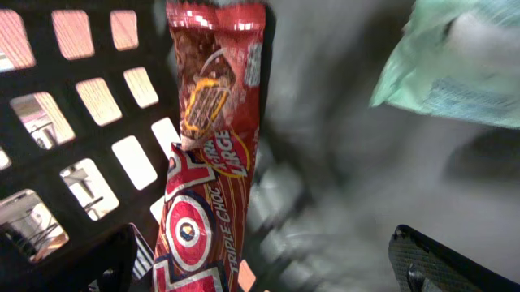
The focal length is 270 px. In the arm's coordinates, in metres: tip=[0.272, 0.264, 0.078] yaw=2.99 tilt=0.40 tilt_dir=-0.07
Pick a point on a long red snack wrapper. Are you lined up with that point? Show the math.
Long red snack wrapper: at (217, 33)
Where the gripper would land: (303, 159)
Offset right in the picture ≈ -0.042 m
Offset up in the picture ≈ 0.063 m
Picture right, in the arm's axes = (cos(yaw), sin(yaw)) = (cos(2.99), sin(2.99)) = (-0.989, 0.151)
Picture up, in the arm's axes = (-sin(yaw), cos(yaw)) = (-0.151, -0.989)
Move = offset right · picture right + offset up · picture up = -0.042 · (-0.989, 0.151) + 0.063 · (-0.151, -0.989) = (0.032, -0.069) m
Target = tip + move = (0.272, 0.264) + (0.032, -0.069) = (0.304, 0.195) m
Distance to move = √(0.032² + (-0.069)²) = 0.076 m
Lined up (within 0.02 m)? 0.076 ≥ 0.02, so no
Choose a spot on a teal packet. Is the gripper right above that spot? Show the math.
Teal packet: at (450, 76)
Where the gripper would land: (303, 159)
Offset right in the picture ≈ 0.049 m
Offset up in the picture ≈ 0.057 m
Picture right, in the arm's axes = (cos(yaw), sin(yaw)) = (cos(2.99), sin(2.99)) = (-0.989, 0.151)
Picture up, in the arm's axes = (-sin(yaw), cos(yaw)) = (-0.151, -0.989)
Move = offset right · picture right + offset up · picture up = 0.049 · (-0.989, 0.151) + 0.057 · (-0.151, -0.989) = (-0.057, -0.049) m
Target = tip + move = (0.272, 0.264) + (-0.057, -0.049) = (0.215, 0.215) m
Distance to move = √((-0.057)² + (-0.049)²) = 0.075 m
Lined up (within 0.02 m)? 0.075 ≥ 0.02, so no
